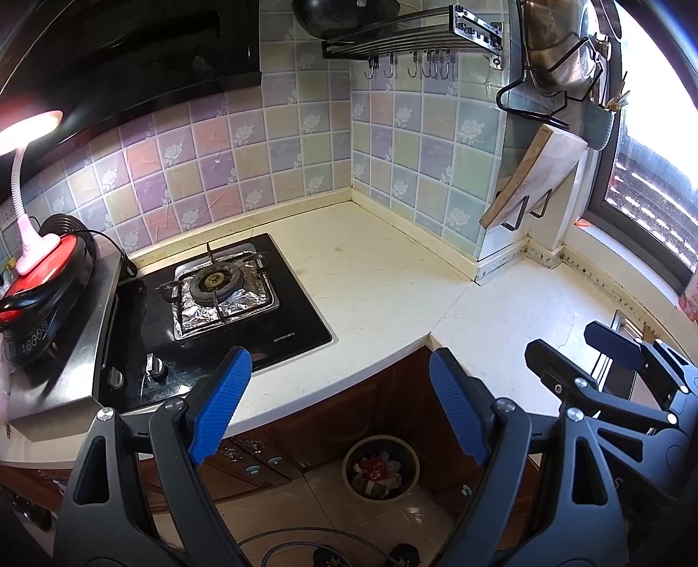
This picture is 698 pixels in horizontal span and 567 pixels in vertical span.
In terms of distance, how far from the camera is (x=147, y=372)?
40.3 centimetres

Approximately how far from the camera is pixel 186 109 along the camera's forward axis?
54.8 centimetres

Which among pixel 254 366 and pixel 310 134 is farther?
pixel 310 134

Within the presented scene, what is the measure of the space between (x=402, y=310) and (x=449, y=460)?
1.464ft

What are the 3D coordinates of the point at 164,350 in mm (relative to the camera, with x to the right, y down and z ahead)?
(-361, 148, 447)

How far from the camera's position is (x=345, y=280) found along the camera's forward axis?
2.023 feet

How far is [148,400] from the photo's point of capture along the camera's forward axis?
36.0 centimetres

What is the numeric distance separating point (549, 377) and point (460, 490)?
0.75 meters

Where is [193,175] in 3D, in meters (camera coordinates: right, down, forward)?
(-0.439, -0.307, 0.667)

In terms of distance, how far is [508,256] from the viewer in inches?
25.07

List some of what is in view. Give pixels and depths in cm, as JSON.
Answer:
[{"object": "foil-lined gas burner", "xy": [215, 290], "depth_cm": 55.9}]

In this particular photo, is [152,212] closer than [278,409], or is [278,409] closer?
[278,409]

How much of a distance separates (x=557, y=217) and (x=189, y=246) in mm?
1098

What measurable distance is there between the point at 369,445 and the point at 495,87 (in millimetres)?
1065

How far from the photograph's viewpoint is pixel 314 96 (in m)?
0.70

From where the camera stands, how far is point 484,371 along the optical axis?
41.6 cm

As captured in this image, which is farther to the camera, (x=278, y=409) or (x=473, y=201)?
(x=473, y=201)

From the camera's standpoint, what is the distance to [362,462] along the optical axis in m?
0.83
